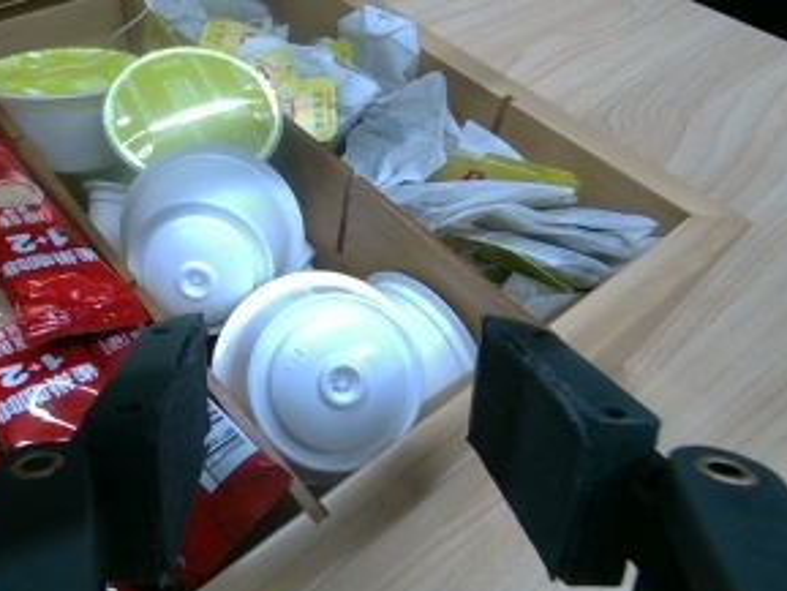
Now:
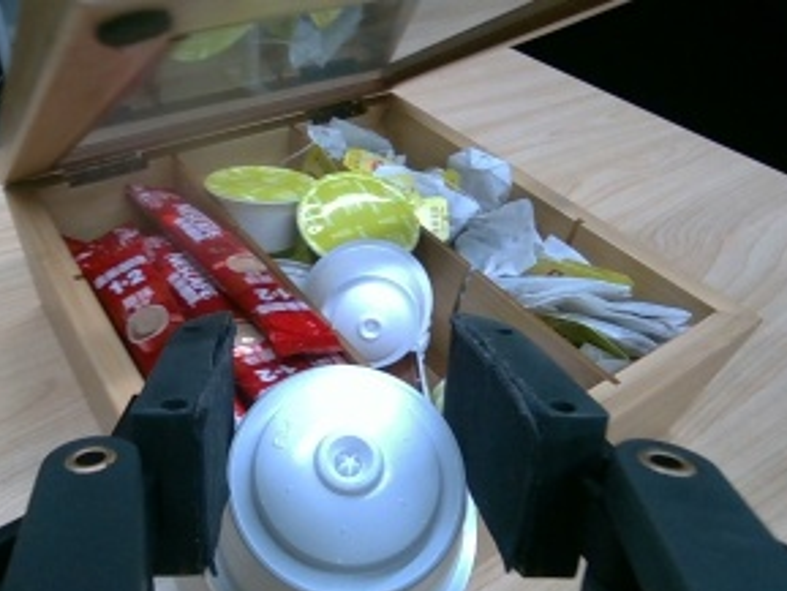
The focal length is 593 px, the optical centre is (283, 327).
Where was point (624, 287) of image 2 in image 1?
[567, 189]
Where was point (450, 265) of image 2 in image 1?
[328, 172]
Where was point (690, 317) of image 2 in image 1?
[655, 227]
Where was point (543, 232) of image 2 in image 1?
[460, 118]
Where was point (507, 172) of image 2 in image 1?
[414, 37]
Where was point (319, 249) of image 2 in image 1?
[137, 162]
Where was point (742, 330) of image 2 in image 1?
[725, 242]
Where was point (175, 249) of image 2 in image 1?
out of view
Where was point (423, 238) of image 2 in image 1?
[290, 137]
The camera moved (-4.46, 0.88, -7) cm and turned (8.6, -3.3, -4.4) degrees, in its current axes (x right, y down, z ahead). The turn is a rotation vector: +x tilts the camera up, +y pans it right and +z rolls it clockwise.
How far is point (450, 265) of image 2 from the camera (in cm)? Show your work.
Match in image 1: (328, 172)
Lens distortion: small
Corrected for the turn = (328, 172) rotated by (-8.6, 3.3, 4.4) degrees = (369, 269)
Parallax in x = 369 − 450 = -81 px
Pixels from centre = 369 − 283 = 86 px
Depth = (focal length × move right − pixels from centre × move ahead) ÷ parallax = (593 × (-4.46) − 86 × (-7)) ÷ (-81) = (-2644.78 − (-602)) ÷ (-81) = -2042.78 ÷ (-81) = 25.2 cm
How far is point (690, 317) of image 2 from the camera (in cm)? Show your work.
Match in image 1: (655, 227)
Lens distortion: small
Corrected for the turn = (655, 227) rotated by (-8.6, 3.3, 4.4) degrees = (704, 346)
Parallax in y = 346 − 317 = 29 px
Pixels from centre = 346 − 327 = 19 px
Depth = (focal length × move down − pixels from centre × move ahead) ÷ parallax = (593 × 0.88 − 19 × (-7)) ÷ 29 = (521.84 − (-133)) ÷ 29 = 654.84 ÷ 29 = 22.6 cm
